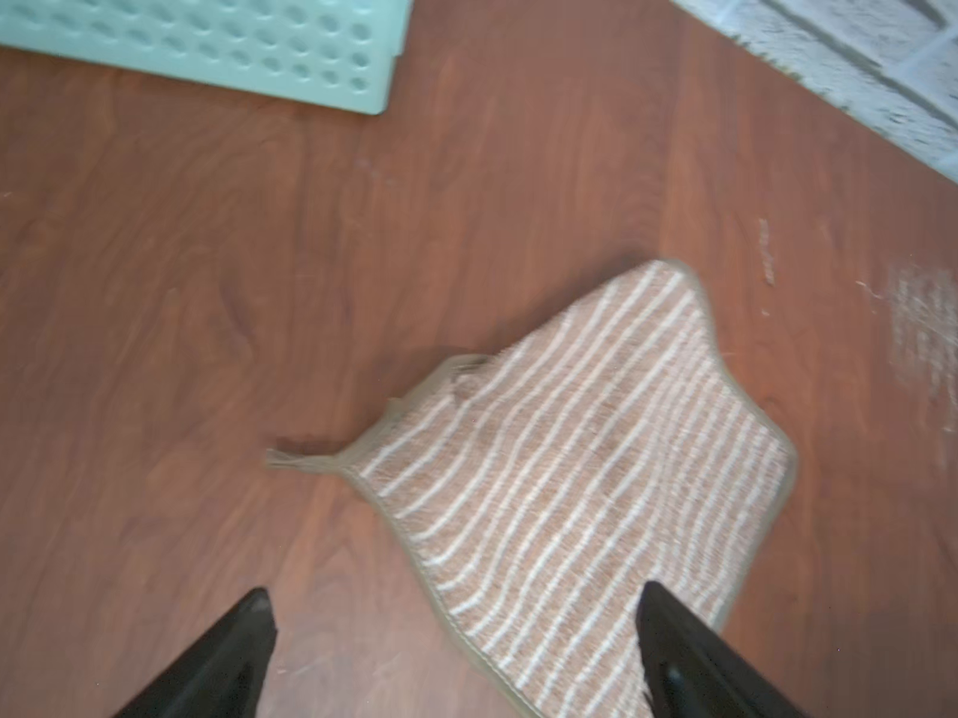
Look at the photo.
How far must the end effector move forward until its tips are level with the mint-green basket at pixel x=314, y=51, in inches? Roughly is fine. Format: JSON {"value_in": 7}
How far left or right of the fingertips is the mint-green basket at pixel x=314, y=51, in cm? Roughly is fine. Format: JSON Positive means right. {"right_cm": -7}
